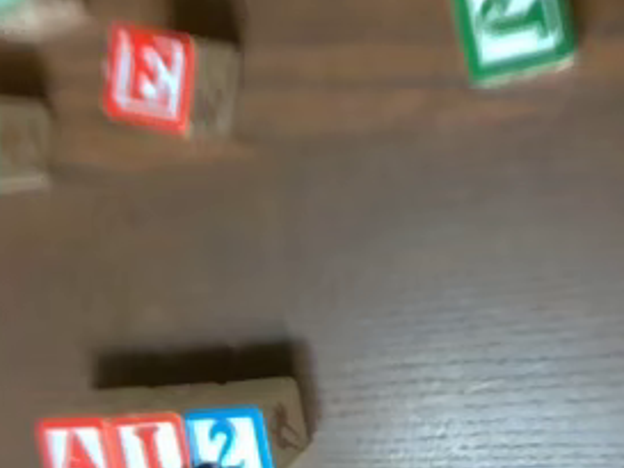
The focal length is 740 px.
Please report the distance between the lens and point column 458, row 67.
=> 24.1cm
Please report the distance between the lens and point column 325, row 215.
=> 26.6cm
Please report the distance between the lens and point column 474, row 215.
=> 24.5cm
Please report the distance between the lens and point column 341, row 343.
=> 27.1cm
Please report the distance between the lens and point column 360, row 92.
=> 25.5cm
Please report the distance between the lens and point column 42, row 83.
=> 30.3cm
